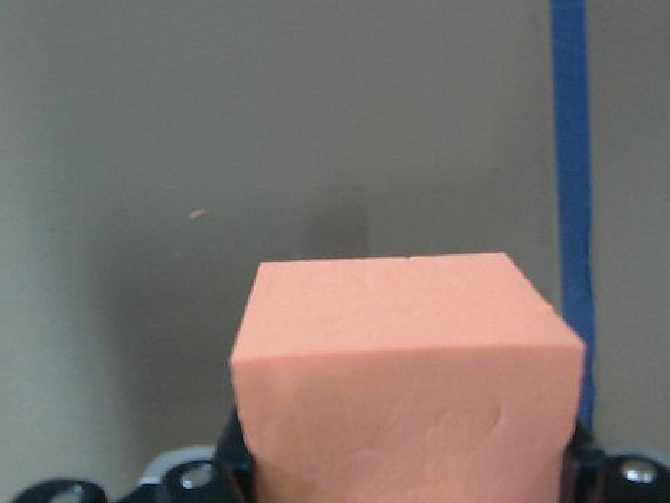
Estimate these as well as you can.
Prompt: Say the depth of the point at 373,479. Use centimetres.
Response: 12 centimetres

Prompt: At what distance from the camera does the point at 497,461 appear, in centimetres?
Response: 12 centimetres

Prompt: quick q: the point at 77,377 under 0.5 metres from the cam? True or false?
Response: true

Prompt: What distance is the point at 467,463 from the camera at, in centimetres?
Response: 12 centimetres

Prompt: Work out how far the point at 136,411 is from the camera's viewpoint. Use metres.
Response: 0.21 metres

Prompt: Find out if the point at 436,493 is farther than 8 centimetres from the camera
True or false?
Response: true

